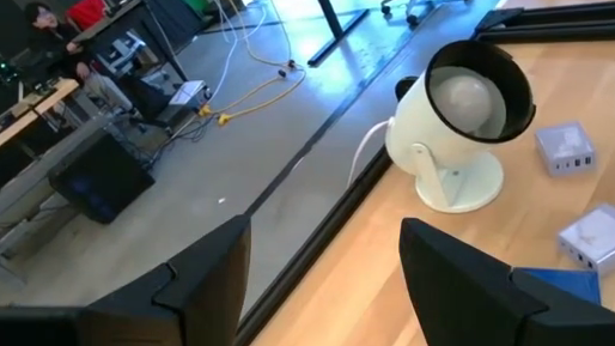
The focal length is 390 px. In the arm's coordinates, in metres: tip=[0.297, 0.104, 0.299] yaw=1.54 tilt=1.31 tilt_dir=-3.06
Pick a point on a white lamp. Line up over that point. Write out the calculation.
White lamp: at (458, 126)
Where the gripper would land: below the image
Error right in the image ~ 0.099 m
Error up in the image ~ 0.257 m
Image right, in the arm's axes = (cos(yaw), sin(yaw)) = (cos(1.54), sin(1.54)) = (0.031, 1.000)
Image up, in the arm's axes = (-sin(yaw), cos(yaw)) = (-1.000, 0.031)
Move = error right * image right + error up * image up = 0.099 * (0.031, 1.000) + 0.257 * (-1.000, 0.031) = (-0.254, 0.107) m
Target = tip + move = (0.297, 0.104) + (-0.254, 0.107) = (0.043, 0.211) m
Length of the move = sqrt((-0.254)**2 + 0.107**2) = 0.276 m
Already lined up (within 0.02 m)? 0.276 >= 0.02, so no
